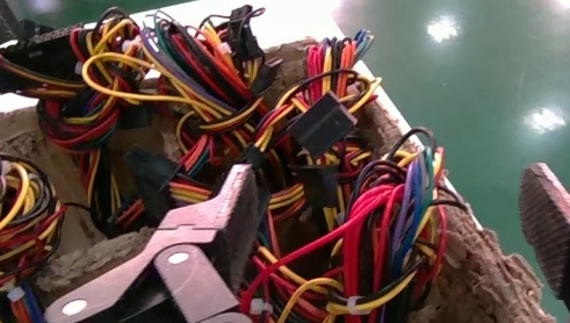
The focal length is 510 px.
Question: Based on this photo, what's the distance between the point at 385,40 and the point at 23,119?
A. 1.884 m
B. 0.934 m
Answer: A. 1.884 m

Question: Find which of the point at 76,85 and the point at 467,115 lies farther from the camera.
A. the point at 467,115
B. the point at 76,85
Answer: A. the point at 467,115

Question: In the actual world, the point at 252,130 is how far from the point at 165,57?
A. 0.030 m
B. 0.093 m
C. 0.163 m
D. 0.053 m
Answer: D. 0.053 m

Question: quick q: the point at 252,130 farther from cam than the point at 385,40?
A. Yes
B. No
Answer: B. No

